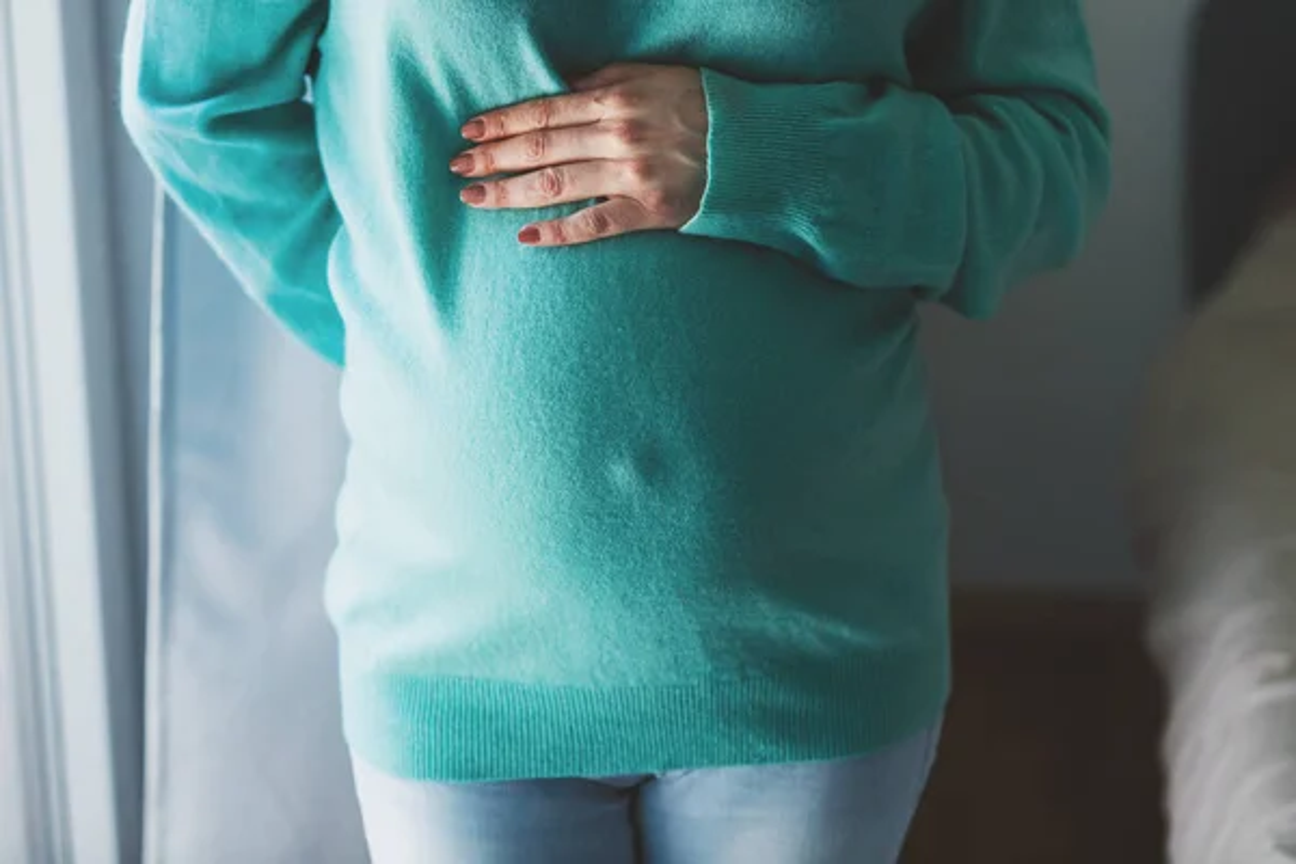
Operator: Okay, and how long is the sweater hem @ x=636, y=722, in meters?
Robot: 0.38 m.
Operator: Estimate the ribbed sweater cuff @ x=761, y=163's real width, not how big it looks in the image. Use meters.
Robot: 0.10 m.
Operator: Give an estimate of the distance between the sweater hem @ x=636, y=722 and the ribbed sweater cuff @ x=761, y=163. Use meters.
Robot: 0.35 m.
